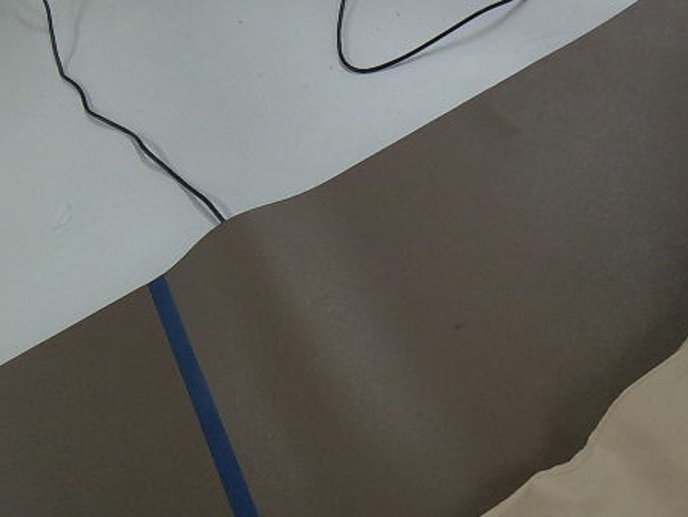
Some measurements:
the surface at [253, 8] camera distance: 67 cm
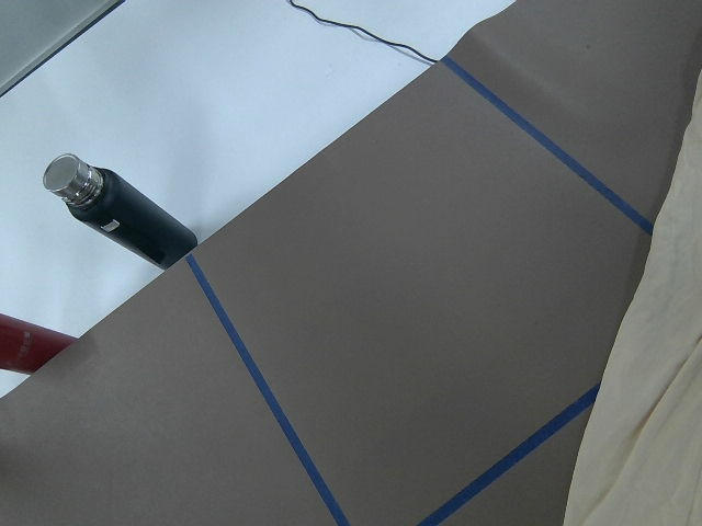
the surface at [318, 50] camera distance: 84 cm
